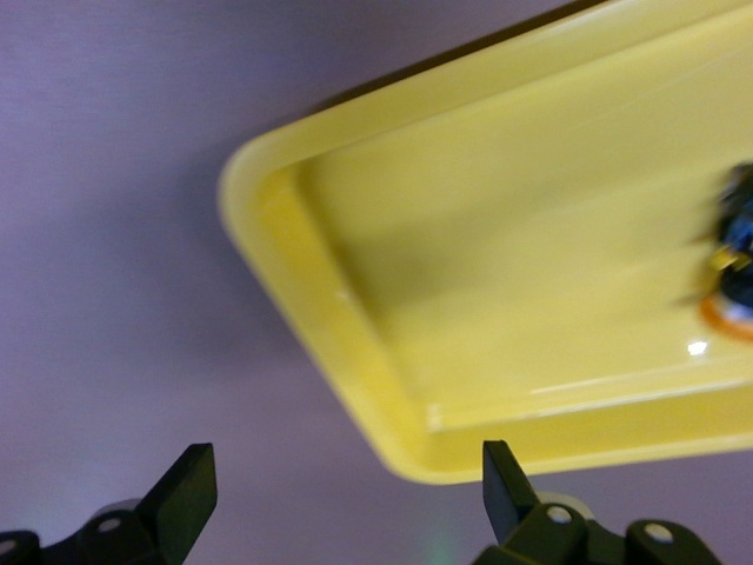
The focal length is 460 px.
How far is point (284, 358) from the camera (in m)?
0.292
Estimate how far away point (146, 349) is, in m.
0.296
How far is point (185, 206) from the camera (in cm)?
22.6
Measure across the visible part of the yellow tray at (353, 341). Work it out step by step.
Physical size ~ 21.5 cm
Edge pixels: (256, 274), (711, 221)
Size in the image = sqrt((711 - 256)**2 + (274 - 221)**2) = 458 px
